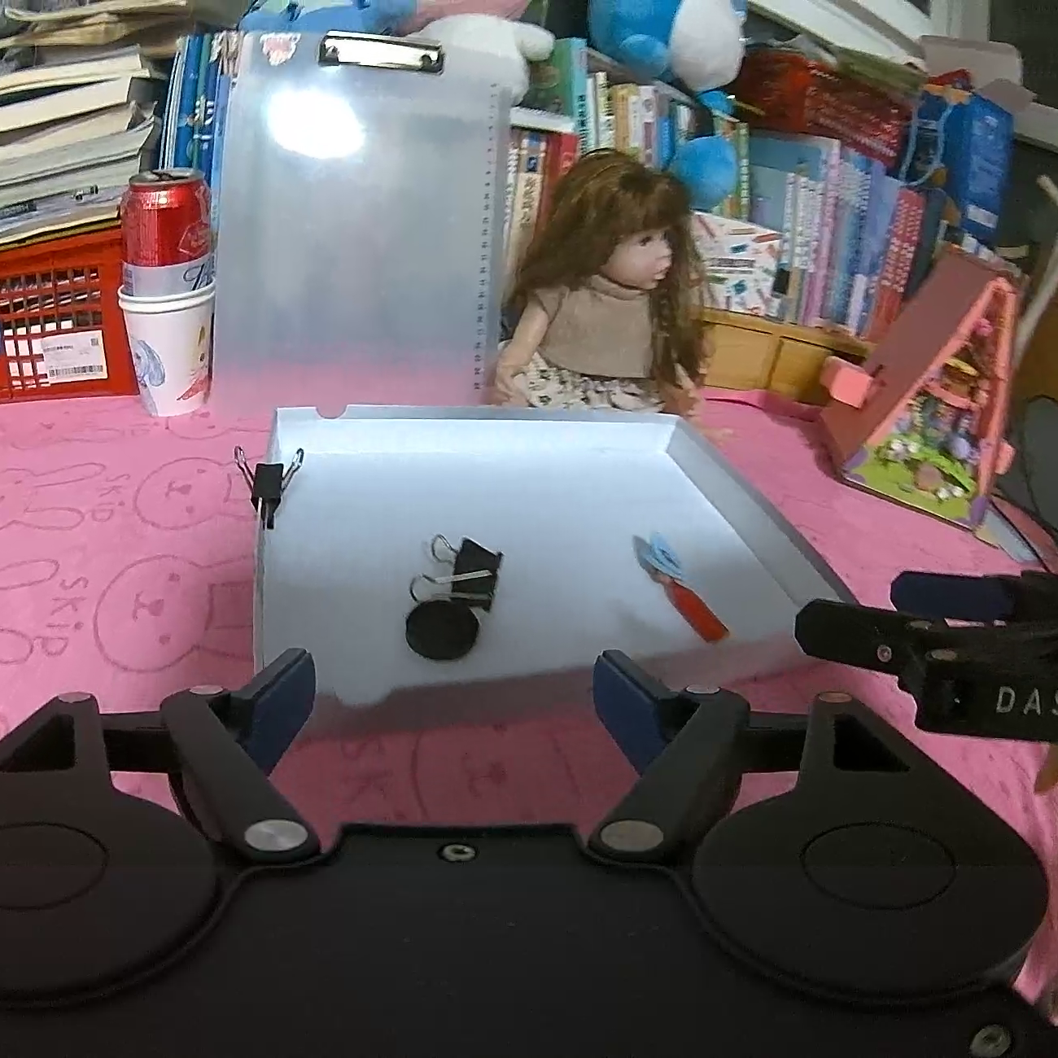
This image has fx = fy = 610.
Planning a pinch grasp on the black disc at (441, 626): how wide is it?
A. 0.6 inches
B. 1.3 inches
B.
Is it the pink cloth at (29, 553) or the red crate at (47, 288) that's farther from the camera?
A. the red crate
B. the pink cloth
A.
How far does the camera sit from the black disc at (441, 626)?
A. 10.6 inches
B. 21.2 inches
A.
